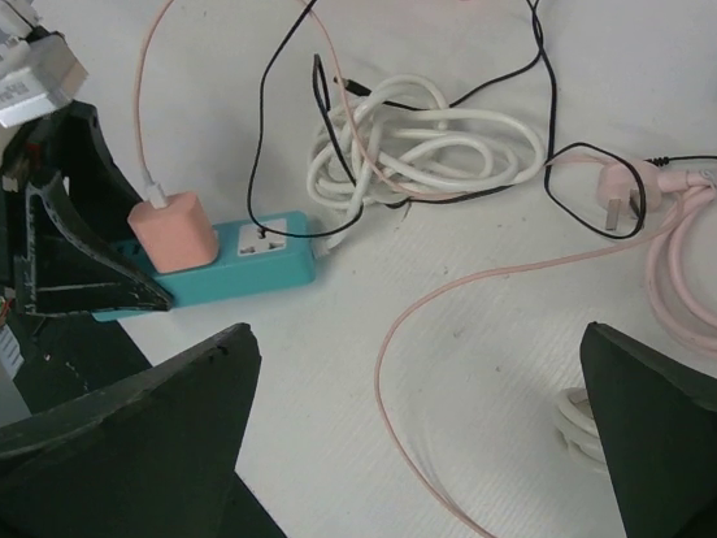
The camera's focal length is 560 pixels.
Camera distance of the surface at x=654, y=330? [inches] 12 in
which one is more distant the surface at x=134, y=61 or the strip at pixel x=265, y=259 The surface at x=134, y=61
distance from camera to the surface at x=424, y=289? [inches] 15 in
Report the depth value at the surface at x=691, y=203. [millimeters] 286 mm
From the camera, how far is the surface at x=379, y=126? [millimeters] 409 mm
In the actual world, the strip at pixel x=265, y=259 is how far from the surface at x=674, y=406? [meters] 0.32 m
